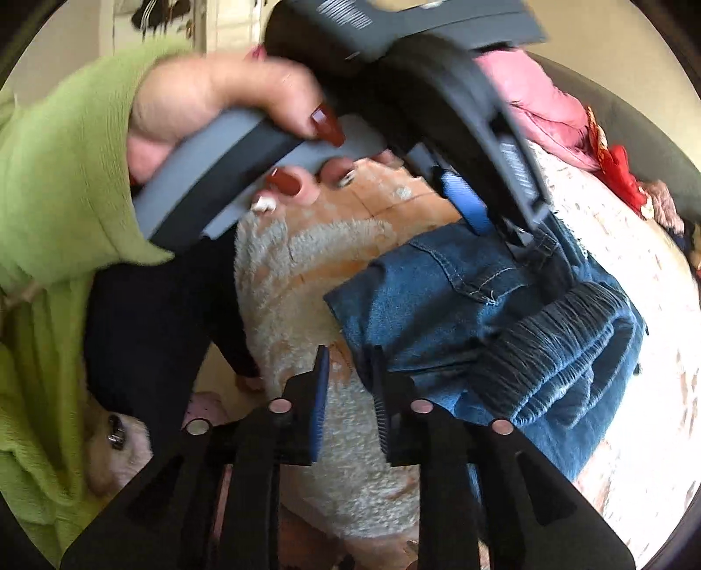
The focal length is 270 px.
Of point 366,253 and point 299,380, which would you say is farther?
point 366,253

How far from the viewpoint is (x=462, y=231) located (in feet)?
0.54

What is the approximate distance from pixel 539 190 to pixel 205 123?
0.12 meters

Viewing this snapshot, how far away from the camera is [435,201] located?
9.07 inches

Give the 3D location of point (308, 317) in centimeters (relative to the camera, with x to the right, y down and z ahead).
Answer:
(-2.7, 2.0, 18.3)

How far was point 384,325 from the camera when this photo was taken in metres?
0.13

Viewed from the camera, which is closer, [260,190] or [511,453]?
[511,453]

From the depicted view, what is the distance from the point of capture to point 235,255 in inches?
9.98

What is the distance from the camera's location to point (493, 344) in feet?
0.35

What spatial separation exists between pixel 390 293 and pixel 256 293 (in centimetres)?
13.2

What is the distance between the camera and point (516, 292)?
0.414ft

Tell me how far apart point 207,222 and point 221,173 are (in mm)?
22

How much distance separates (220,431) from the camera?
6.8cm

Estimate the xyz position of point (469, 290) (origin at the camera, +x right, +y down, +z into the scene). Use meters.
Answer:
(0.062, 0.001, 0.128)

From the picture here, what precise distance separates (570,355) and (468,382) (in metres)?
0.05

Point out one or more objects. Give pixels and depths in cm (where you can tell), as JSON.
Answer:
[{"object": "green sleeve", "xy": [65, 174]}, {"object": "pants", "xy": [504, 315], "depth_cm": 12.0}]

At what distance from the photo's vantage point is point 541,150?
1.655ft

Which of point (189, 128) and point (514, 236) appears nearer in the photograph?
point (189, 128)
